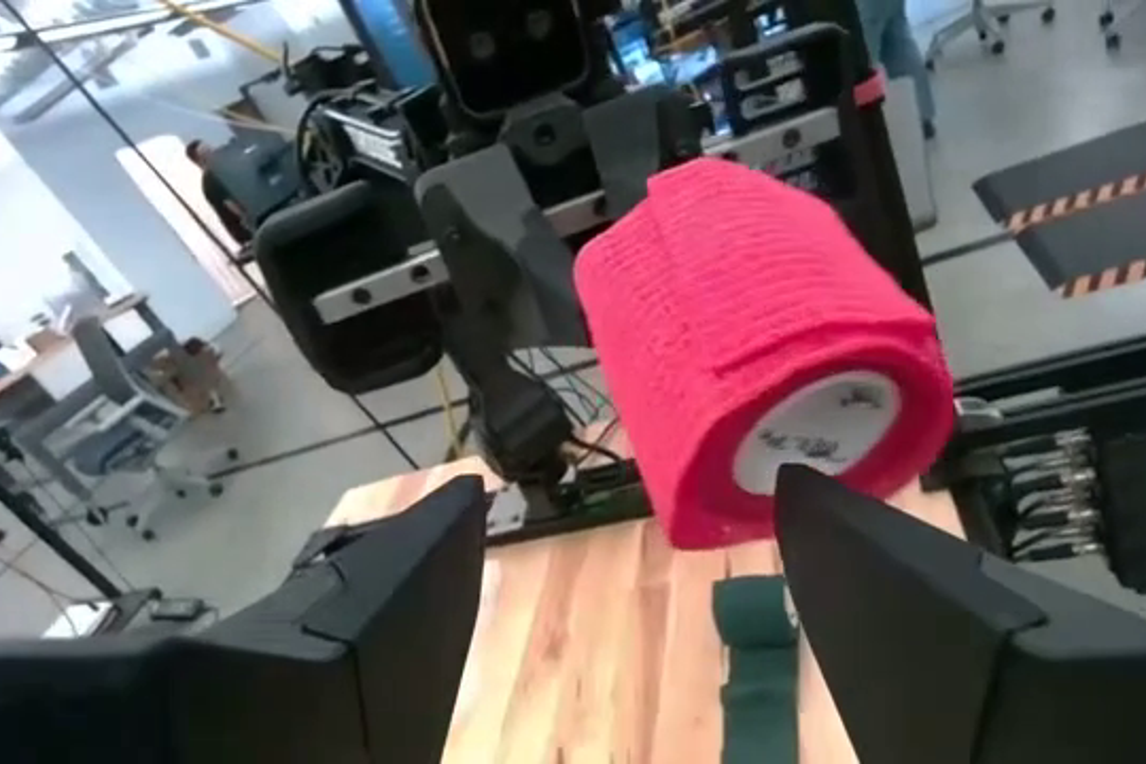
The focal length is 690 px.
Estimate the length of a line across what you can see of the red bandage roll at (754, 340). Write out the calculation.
Physical size ≈ 4.6 cm
Endpoints: (611, 390), (900, 290)
Apparent size = √((900 - 611)² + (390 - 290)²) = 306 px
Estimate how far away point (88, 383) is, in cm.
369.5
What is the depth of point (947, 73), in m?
4.217
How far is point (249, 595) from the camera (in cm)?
267.1
